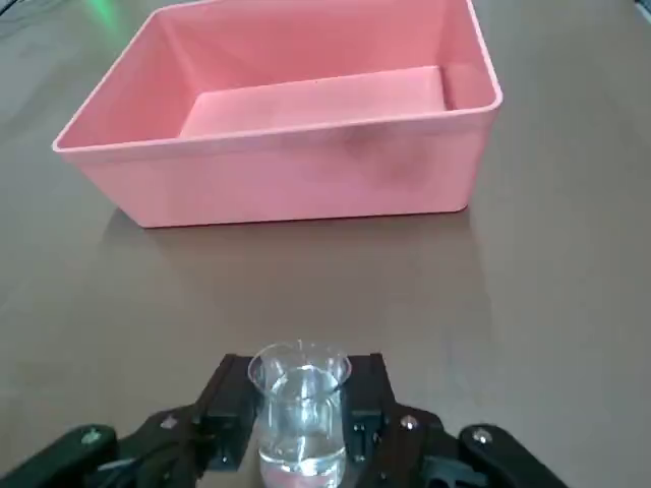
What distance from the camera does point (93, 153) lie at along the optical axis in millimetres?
283

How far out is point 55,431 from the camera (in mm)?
266

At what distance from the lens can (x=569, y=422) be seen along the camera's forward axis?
21.9cm

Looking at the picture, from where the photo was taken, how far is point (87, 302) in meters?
0.33

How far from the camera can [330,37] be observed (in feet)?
1.43

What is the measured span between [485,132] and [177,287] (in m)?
0.26

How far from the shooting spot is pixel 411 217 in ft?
1.07

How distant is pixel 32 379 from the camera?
293 millimetres

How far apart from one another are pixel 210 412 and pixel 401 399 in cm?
16.2

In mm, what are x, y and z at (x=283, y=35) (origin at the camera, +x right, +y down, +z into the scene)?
(-51, -239, 437)

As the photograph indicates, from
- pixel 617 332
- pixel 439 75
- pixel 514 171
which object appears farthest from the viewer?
pixel 439 75

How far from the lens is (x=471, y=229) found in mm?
308

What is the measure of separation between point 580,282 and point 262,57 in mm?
400

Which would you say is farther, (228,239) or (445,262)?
(228,239)

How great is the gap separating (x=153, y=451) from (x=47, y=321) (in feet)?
0.98

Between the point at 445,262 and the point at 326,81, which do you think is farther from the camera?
the point at 326,81

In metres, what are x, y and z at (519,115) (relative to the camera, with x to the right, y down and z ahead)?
(0.185, -0.129, 0.379)

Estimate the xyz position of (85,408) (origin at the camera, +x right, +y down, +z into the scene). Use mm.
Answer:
(-170, 112, 273)

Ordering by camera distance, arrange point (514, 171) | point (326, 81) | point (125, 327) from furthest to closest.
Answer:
1. point (326, 81)
2. point (514, 171)
3. point (125, 327)

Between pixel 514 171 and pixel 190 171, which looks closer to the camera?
pixel 190 171

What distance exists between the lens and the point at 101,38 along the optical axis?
67.3 cm

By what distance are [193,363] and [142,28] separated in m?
0.34
